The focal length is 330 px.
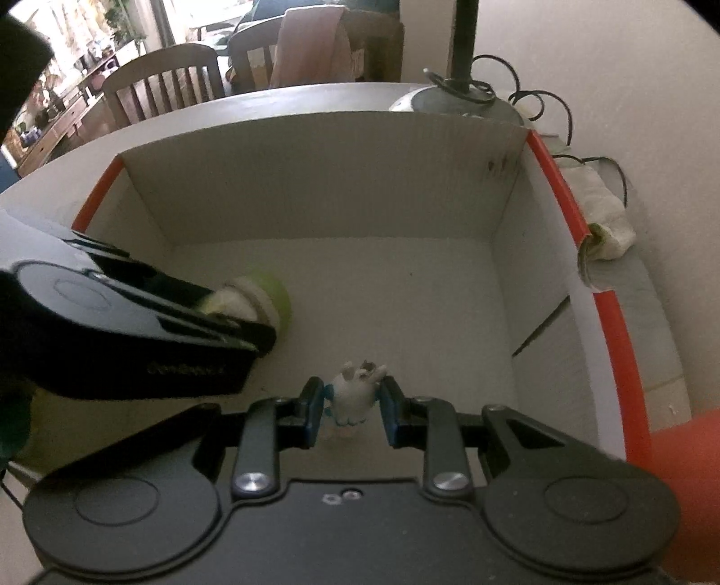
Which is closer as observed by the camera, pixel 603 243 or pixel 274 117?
pixel 274 117

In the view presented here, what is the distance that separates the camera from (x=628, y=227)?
9.37 inches

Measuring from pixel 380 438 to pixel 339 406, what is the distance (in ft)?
0.201

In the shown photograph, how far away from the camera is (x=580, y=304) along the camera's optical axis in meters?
0.117

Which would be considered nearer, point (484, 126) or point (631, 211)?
point (484, 126)

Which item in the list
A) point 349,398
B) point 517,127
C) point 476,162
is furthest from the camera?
point 476,162

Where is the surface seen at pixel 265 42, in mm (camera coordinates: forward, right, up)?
(618, -218, 656)

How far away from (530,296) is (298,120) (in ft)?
0.536

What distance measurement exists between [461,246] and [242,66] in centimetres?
77.8

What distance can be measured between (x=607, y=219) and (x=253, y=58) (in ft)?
2.854

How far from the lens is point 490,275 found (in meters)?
0.224

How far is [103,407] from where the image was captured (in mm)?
159

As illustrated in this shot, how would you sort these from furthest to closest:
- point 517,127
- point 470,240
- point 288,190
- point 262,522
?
1. point 470,240
2. point 288,190
3. point 517,127
4. point 262,522

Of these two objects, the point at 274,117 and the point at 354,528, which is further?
the point at 274,117

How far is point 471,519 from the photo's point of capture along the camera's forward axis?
4.6 centimetres

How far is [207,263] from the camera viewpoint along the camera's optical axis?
24.0cm

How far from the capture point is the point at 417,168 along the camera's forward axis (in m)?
0.190

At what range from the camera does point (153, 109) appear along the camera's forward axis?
2.392ft

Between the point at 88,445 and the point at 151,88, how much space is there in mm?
989

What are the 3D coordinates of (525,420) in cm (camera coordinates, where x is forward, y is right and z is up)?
(7.7, 4.6, -3.0)

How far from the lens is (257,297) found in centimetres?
17.4

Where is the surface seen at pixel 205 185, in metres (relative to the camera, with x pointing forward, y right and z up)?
(0.198, -0.099, 0.082)

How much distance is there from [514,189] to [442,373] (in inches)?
4.85
